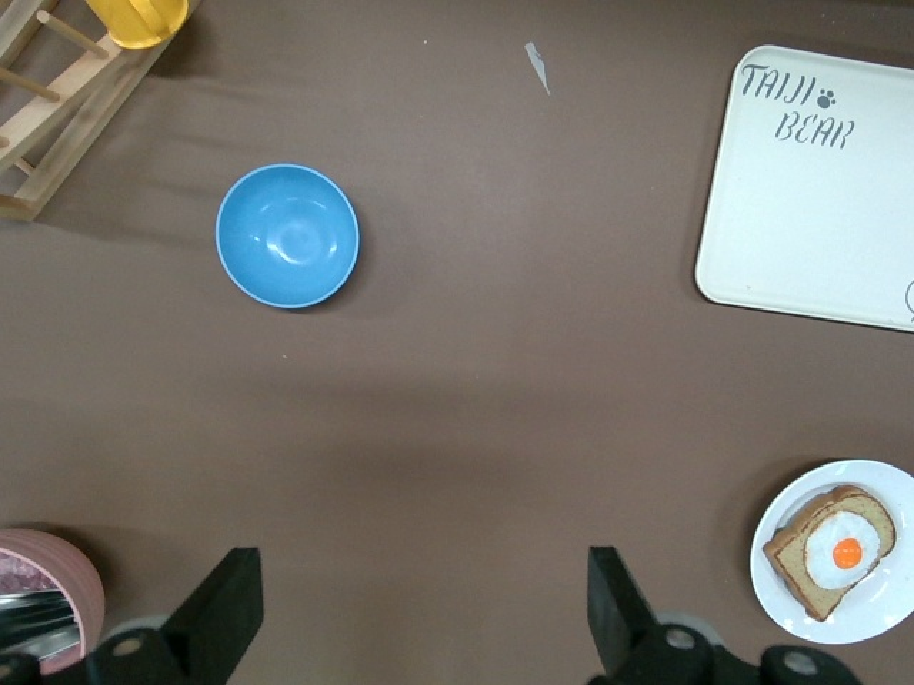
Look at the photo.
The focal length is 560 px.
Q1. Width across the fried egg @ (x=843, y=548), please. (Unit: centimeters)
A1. 9.1cm

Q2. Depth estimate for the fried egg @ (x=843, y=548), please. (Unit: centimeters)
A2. 61.7cm

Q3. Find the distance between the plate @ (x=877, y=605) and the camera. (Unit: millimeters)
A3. 645mm

